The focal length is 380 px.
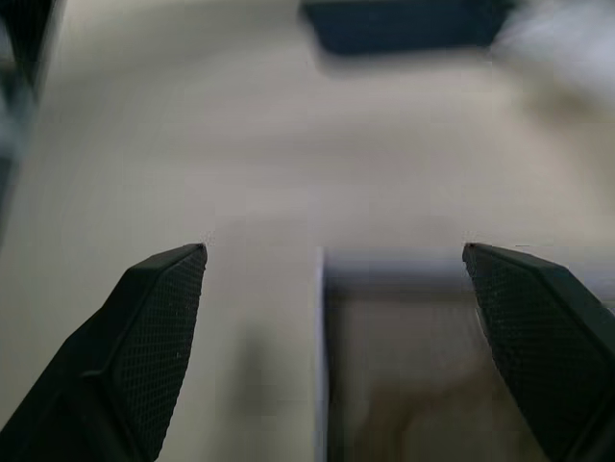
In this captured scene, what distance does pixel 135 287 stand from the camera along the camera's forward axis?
0.227ft

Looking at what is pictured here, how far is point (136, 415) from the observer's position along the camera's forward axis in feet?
0.20

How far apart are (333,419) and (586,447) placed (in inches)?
2.77

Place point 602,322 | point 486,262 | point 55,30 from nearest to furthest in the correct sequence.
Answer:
point 602,322 < point 486,262 < point 55,30

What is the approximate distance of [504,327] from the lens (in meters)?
0.08

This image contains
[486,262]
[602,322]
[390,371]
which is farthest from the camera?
[390,371]

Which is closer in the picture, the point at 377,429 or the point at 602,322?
the point at 602,322

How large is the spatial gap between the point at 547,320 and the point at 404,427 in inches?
2.65

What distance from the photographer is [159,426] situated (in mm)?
69

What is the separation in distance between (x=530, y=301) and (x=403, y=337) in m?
0.07

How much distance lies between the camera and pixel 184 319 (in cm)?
8.4

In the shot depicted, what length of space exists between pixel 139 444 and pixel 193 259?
0.04 m

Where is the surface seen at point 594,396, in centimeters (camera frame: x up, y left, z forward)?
(-2.6, -4.6, 5.9)

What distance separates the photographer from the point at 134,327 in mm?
62

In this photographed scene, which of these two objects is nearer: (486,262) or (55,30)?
(486,262)

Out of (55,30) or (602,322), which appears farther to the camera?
(55,30)

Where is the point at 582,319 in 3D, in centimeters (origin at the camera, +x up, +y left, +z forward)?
(-1.5, -4.7, 6.2)

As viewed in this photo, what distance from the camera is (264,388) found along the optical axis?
0.384 feet

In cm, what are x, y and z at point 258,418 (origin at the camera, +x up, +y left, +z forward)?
(-5.5, 1.3, 11.0)

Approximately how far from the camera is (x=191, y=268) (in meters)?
0.09

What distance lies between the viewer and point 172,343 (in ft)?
0.25

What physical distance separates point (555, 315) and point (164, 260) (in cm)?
7.6

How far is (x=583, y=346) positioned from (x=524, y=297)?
0.62 inches
